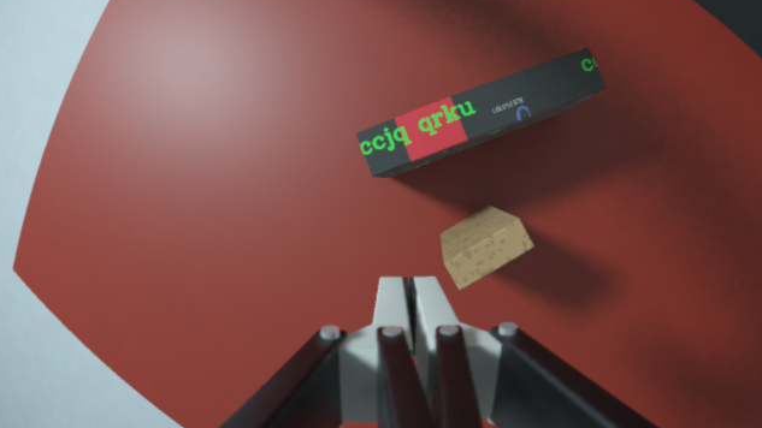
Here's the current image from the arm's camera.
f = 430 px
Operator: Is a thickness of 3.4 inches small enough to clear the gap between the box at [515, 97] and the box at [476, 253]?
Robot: no
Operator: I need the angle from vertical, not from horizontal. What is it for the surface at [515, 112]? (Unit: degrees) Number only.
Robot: 90
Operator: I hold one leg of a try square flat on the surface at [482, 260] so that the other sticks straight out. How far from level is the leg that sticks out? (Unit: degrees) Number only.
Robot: 90
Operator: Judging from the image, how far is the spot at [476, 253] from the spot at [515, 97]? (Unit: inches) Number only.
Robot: 4.3
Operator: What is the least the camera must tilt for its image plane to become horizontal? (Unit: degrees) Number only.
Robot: 8
